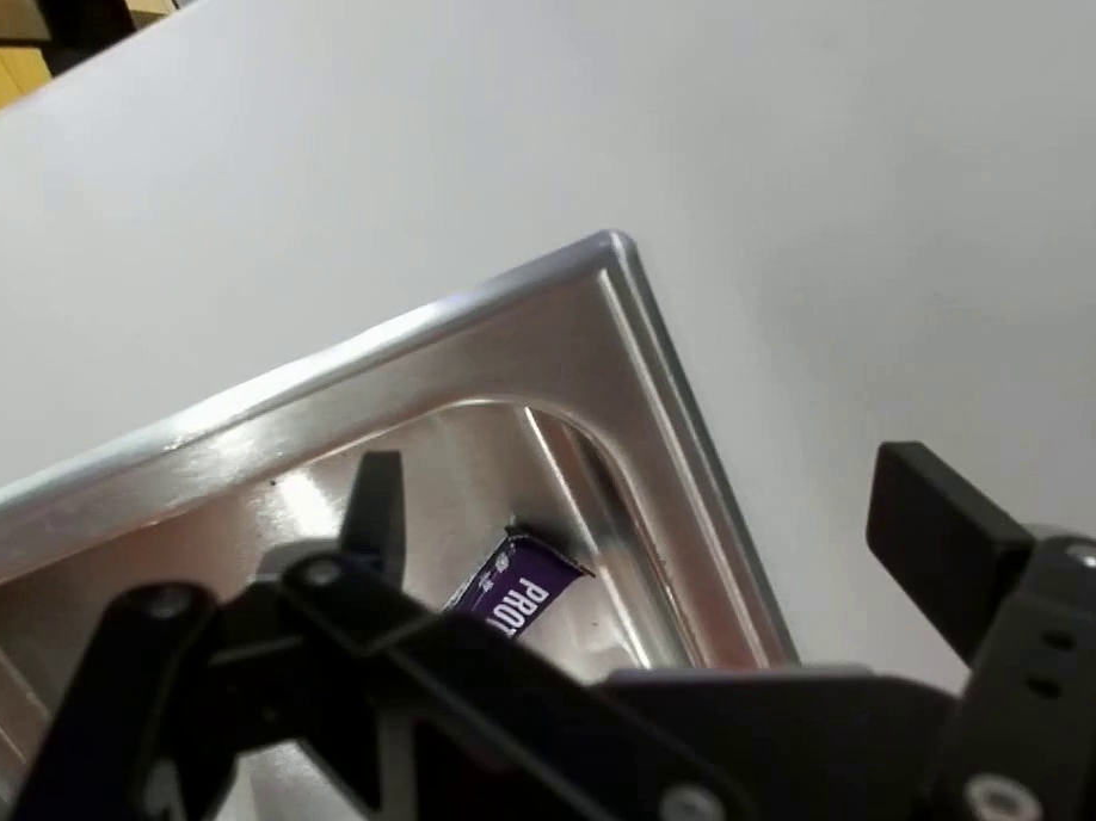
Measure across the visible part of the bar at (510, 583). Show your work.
Actual size ≈ 2.8 cm
Endpoints: (485, 563), (544, 611)
Apparent size = √((544 − 485)² + (611 − 563)²) = 76 px
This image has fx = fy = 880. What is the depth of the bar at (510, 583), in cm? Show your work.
Distance from the camera = focal length × actual size / apparent size = 880 × 2.8 / 76 = 32.4 cm
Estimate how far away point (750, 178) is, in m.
0.259
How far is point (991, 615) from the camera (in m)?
0.127
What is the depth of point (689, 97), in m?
0.252
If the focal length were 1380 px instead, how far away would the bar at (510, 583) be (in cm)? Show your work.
Distance from the camera = focal length × actual size / apparent size = 1380 × 2.8 / 76 = 50.8 cm
